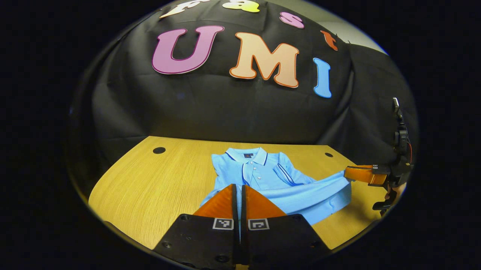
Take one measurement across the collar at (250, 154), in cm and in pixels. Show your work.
Real size ≈ 15.5 cm
Opposite edges: (225, 152), (266, 156)
Size in the image = sqrt((266 - 225)^2 + (156 - 152)^2) = 41 px
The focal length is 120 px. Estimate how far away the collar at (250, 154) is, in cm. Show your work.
Depth = focal length * real size / size in the image = 120 * 15.5 / 41 = 45.4 cm
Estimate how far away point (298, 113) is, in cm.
55.4
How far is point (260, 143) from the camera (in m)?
0.594
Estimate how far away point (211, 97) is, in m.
0.455
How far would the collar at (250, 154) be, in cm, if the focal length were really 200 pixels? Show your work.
Depth = focal length * real size / size in the image = 200 * 15.5 / 41 = 75.6 cm
